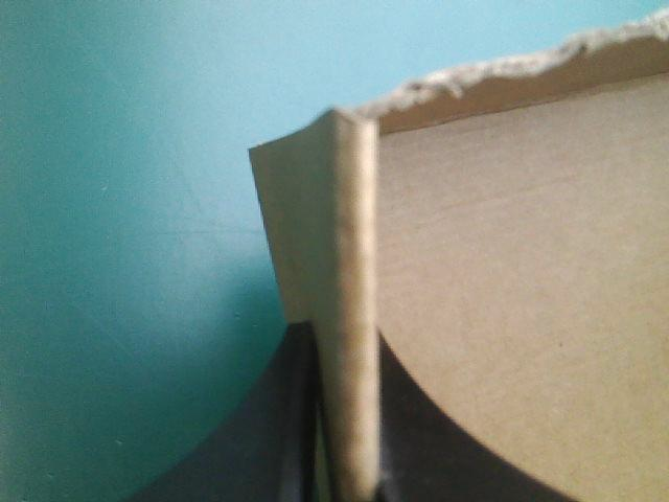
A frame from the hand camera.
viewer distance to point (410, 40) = 31.2 cm
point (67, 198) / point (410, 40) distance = 20.9 cm
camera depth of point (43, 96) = 25.2 cm
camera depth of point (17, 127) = 24.6 cm
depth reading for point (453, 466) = 6.5 cm
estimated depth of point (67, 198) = 24.6 cm
